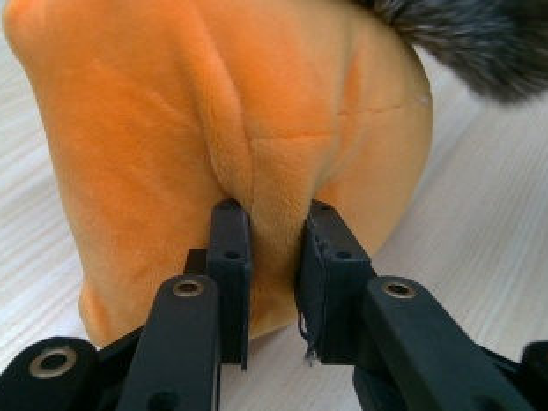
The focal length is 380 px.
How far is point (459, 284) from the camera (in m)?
0.16
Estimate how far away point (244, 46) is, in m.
0.09
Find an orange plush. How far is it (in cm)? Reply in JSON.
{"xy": [249, 101], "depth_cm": 8.5}
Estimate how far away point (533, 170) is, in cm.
20.8
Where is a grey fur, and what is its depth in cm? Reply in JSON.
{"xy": [524, 48], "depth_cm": 11.2}
